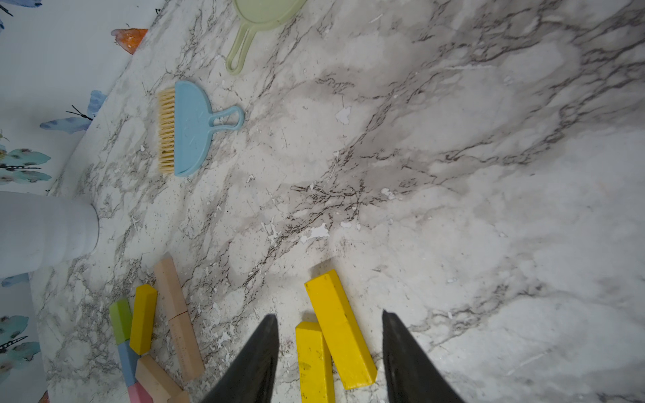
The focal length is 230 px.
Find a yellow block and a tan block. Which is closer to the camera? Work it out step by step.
Yellow block: at (341, 332), depth ≈ 19.9 cm
Tan block: at (169, 286), depth ≈ 30.7 cm
Compare the depths: 19.9 < 30.7
Closer: yellow block
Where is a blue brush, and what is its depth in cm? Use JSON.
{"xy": [189, 128], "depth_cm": 30.2}
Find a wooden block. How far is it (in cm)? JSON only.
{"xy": [146, 293], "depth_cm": 33.1}
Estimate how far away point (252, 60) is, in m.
0.263
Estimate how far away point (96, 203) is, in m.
0.425
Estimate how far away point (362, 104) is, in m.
0.207
